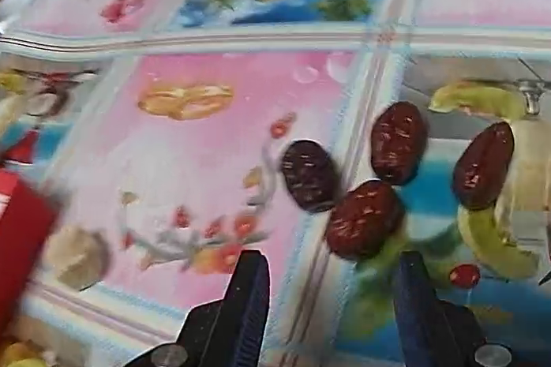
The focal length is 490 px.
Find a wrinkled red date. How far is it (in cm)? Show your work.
Pixel: (369, 211)
Opposite edges: (335, 253), (391, 187)
Size in the image = sqrt((391 - 335)^2 + (253 - 187)^2) = 87 px
Physical size: about 2.7 cm
Depth = focal length * physical size / size in the image = 490 * 2.7 / 87 = 15.2 cm
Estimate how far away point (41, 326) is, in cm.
15.7
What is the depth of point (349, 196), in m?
0.152
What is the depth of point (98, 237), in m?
0.181
